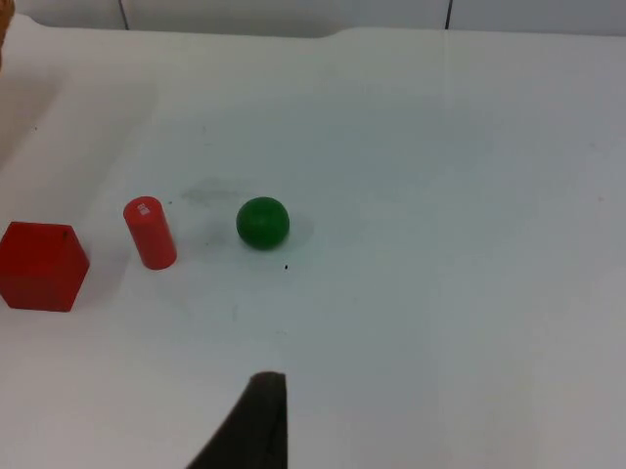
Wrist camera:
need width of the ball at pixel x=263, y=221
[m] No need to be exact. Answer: The ball at pixel x=263, y=221: about 0.04 m.
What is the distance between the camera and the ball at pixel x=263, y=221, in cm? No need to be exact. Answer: Approximately 49 cm.
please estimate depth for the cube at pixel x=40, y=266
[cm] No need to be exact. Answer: The camera is 44 cm from the cube at pixel x=40, y=266.
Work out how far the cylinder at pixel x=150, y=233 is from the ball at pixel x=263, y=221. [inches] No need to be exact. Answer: That's roughly 4 in.
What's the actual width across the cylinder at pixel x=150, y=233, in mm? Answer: Looks like 28 mm.
